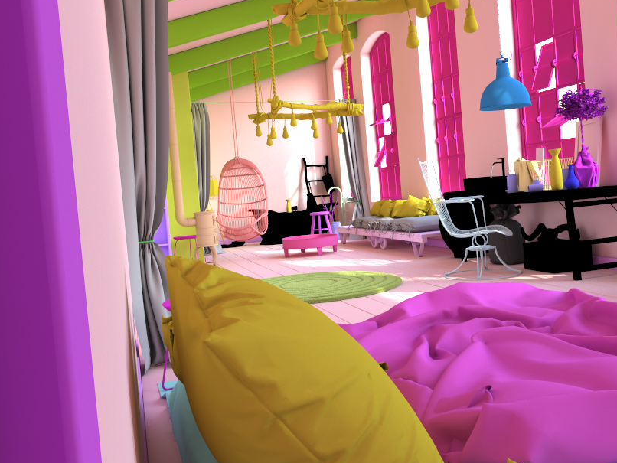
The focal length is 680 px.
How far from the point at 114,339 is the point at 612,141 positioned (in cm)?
652

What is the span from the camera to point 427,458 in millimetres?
1434

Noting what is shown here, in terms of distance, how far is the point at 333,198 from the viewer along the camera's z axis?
15074 millimetres

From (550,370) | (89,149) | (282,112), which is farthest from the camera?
(282,112)

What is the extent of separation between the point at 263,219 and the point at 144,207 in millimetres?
6669

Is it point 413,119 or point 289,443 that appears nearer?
point 289,443

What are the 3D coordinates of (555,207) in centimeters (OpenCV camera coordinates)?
(269, -26, 733)

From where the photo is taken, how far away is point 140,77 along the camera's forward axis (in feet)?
13.9

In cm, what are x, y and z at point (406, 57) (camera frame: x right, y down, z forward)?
(156, -278, 1071)

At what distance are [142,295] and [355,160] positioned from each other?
9.20m

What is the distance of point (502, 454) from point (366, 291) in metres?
4.57

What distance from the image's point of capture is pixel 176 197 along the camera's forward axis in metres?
9.58

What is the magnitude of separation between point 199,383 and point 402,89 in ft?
33.6

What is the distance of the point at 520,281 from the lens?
6.26 metres

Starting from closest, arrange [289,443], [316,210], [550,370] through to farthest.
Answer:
[289,443]
[550,370]
[316,210]

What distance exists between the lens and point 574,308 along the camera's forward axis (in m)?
2.58

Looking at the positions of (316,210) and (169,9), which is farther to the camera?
(316,210)

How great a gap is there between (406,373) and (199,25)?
678cm

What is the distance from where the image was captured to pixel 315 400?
1.26m

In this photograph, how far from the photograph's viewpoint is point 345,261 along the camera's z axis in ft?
30.5

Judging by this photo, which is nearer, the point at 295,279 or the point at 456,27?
the point at 295,279

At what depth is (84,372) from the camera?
220mm

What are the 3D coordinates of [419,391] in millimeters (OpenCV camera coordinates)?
(326, 472, 2004)
